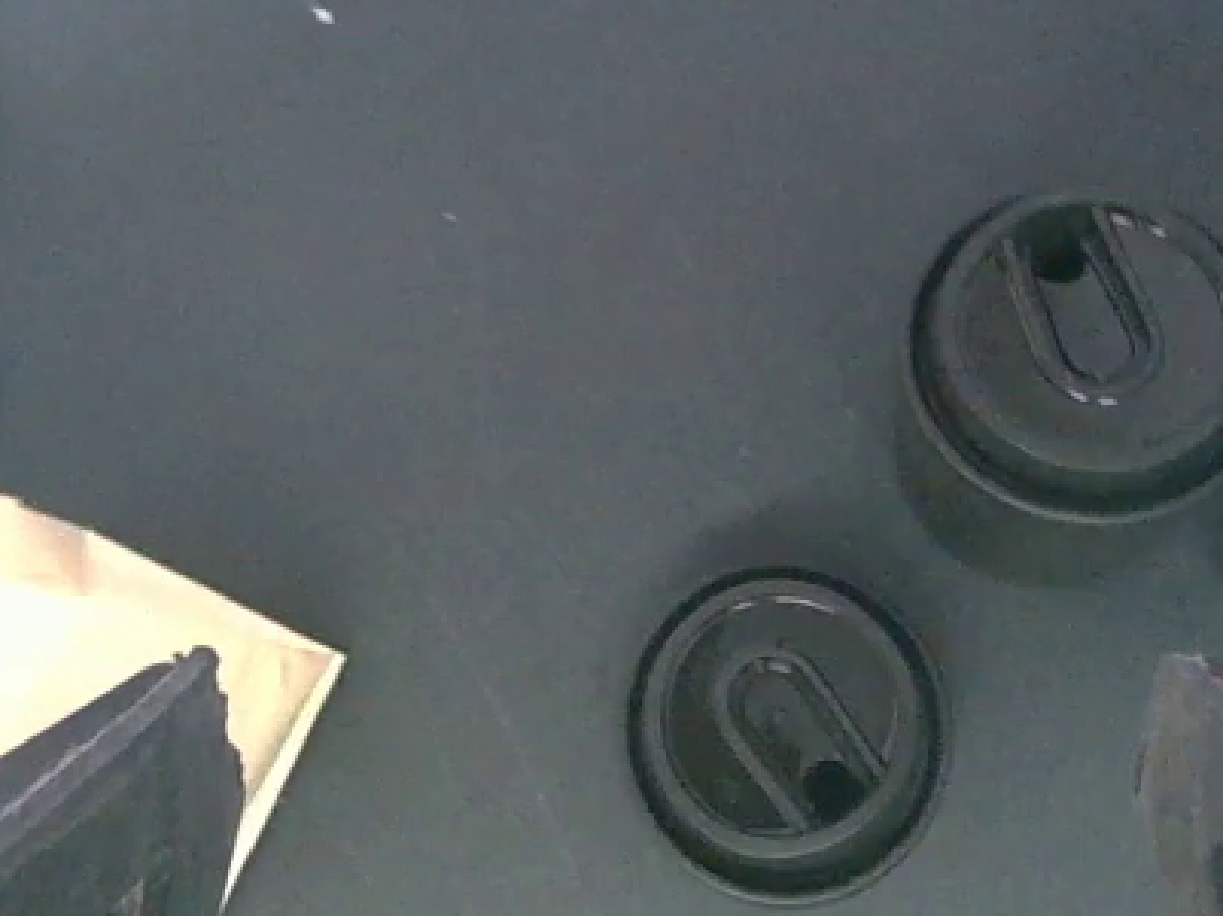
Any idea how wide the flat lid seen at column 783, row 731 is? -> approx. 79 mm
Depth estimate for the flat lid seen at column 783, row 731, please. -> approx. 307 mm
